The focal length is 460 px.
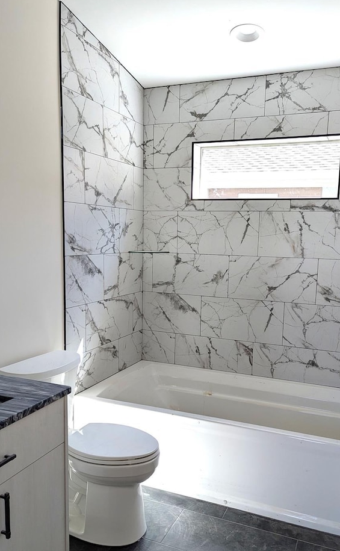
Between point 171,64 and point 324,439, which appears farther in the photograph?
point 171,64

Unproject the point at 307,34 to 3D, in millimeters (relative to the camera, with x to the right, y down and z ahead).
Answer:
(814, -1425, 2755)

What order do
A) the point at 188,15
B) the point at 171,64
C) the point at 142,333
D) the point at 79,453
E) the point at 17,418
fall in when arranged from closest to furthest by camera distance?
the point at 17,418
the point at 79,453
the point at 188,15
the point at 171,64
the point at 142,333

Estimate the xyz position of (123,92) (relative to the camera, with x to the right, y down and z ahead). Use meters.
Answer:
(-0.34, -1.33, 3.39)

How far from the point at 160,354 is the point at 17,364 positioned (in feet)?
5.39

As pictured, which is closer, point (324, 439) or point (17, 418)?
point (17, 418)

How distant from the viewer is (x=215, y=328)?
3.61 metres

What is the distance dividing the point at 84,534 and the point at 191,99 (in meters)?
3.00

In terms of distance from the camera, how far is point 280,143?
342 cm

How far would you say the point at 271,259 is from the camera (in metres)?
3.42

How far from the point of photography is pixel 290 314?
3384mm

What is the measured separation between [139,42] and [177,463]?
8.58 feet

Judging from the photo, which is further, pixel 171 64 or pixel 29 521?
pixel 171 64

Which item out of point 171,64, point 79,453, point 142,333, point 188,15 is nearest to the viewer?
point 79,453

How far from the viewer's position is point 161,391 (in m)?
3.58

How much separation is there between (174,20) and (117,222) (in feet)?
4.43

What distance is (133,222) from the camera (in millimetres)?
3652

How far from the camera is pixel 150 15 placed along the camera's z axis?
8.67 feet

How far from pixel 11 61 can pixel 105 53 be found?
975mm

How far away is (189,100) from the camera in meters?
3.59

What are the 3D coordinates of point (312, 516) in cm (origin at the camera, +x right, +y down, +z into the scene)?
(75, 126, 238)

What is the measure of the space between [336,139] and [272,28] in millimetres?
927

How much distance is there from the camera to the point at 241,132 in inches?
136
